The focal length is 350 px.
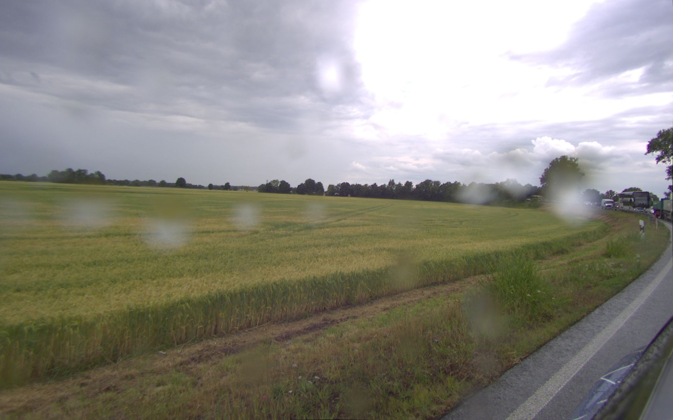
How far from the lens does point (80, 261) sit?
359 inches

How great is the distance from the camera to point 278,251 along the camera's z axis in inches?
475

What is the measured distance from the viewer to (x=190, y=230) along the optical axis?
18.2 metres

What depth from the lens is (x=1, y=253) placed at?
995 centimetres

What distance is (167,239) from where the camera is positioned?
14543 millimetres

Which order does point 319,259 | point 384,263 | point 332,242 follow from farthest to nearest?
point 332,242 → point 319,259 → point 384,263

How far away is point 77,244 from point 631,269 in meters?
16.7

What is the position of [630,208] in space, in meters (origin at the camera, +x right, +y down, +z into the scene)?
(53.41, 0.33, 62.22)

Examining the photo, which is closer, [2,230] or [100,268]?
[100,268]

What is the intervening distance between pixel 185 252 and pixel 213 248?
1438mm

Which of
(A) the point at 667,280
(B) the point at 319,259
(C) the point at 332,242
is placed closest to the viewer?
(A) the point at 667,280

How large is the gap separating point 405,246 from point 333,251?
354 cm

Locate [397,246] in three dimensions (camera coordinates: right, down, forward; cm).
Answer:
(268, 158, 1422)

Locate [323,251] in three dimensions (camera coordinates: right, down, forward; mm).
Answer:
(-303, 1564, 12504)

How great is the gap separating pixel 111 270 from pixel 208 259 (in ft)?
8.29

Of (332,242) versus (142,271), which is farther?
(332,242)

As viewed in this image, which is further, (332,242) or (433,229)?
(433,229)

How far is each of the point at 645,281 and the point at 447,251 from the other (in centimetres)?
591

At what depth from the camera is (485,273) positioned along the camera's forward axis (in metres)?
11.5

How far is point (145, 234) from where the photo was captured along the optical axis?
15.8 metres

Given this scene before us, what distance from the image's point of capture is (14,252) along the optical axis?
10048 mm

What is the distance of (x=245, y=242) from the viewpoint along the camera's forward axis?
14.1m

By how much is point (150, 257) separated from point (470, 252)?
10.3m
